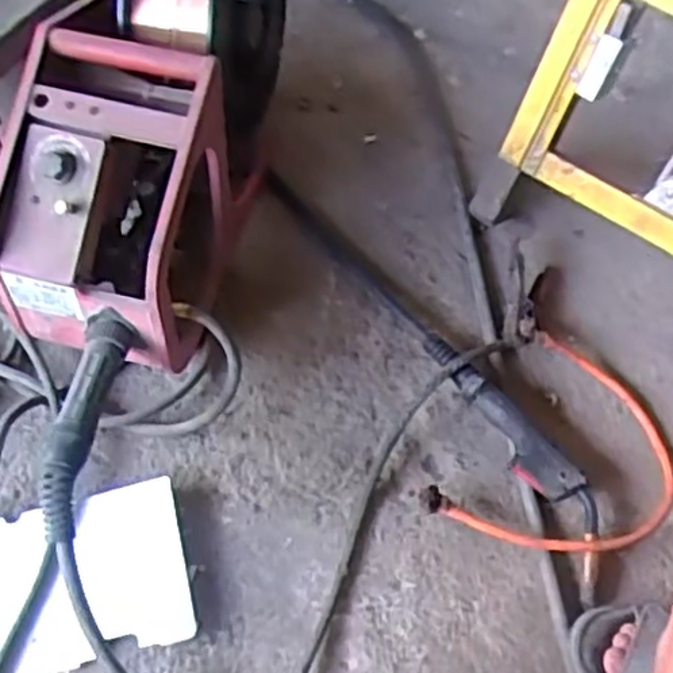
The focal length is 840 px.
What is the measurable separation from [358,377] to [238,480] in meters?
0.195

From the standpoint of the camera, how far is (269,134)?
3.779 ft

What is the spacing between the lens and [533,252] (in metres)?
1.120

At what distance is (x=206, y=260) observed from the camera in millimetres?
1068

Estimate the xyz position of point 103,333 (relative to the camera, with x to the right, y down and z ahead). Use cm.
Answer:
(-23.8, -0.3, 84.8)

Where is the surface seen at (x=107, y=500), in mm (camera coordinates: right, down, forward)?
(-247, 177, 889)

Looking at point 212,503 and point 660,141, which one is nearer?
point 212,503

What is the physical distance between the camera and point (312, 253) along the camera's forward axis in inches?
43.27

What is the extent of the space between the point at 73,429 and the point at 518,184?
0.615 meters

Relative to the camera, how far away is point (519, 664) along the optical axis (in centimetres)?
84.6

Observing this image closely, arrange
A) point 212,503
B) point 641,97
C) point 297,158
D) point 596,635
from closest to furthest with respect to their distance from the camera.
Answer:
point 596,635 → point 212,503 → point 297,158 → point 641,97

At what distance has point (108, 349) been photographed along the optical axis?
32.80 inches

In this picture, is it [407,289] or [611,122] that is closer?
[407,289]

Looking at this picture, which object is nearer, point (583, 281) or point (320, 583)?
point (320, 583)

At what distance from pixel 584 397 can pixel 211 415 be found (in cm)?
44.9

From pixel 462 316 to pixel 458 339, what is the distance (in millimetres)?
50

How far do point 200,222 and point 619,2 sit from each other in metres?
0.532

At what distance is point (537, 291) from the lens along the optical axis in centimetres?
108.8

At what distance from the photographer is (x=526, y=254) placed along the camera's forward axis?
111.0 cm

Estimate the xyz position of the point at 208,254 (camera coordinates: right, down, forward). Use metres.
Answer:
(-0.163, -0.104, 1.066)

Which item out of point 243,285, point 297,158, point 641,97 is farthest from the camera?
point 641,97

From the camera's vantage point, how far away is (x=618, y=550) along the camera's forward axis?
0.900 meters

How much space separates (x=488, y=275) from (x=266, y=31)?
0.414 meters
